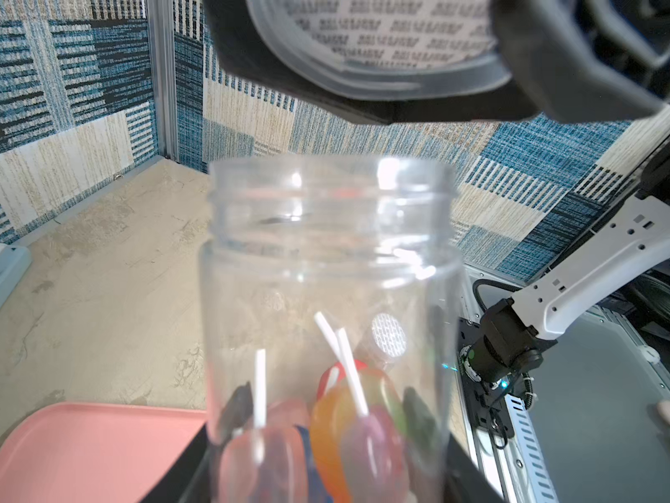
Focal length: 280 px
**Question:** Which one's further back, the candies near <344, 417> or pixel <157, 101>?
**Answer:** pixel <157, 101>

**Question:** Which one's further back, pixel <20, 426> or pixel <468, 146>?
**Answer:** pixel <468, 146>

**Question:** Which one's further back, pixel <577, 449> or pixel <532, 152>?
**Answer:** pixel <532, 152>

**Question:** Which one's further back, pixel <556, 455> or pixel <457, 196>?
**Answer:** pixel <457, 196>

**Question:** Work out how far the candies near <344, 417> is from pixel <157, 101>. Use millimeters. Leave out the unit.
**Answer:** 769

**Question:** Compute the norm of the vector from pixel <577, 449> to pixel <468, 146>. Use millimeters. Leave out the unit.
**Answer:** 520

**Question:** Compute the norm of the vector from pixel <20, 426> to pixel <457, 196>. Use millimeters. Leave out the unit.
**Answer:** 750

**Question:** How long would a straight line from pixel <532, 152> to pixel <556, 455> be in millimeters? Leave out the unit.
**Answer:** 494

